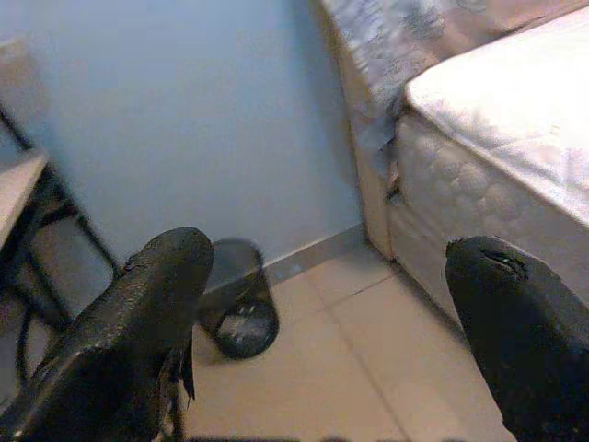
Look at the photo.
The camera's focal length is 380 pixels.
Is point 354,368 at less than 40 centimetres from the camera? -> no
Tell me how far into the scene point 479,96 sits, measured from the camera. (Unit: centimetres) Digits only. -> 70.3
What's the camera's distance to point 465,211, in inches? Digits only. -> 29.4
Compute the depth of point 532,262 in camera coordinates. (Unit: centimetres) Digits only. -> 7.8
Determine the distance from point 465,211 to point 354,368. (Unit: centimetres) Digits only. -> 47.8
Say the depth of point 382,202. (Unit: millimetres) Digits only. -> 1053
